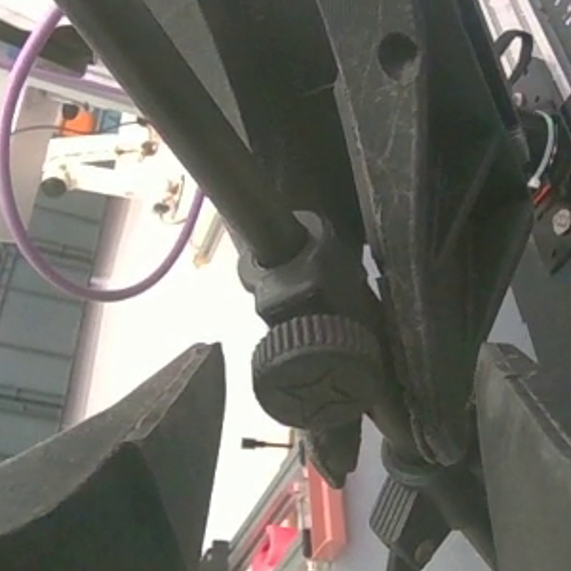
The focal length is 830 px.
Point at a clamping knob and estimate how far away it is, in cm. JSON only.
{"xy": [316, 356], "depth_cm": 13.8}
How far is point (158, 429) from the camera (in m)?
0.099
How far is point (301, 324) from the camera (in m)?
0.140
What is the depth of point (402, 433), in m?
0.171
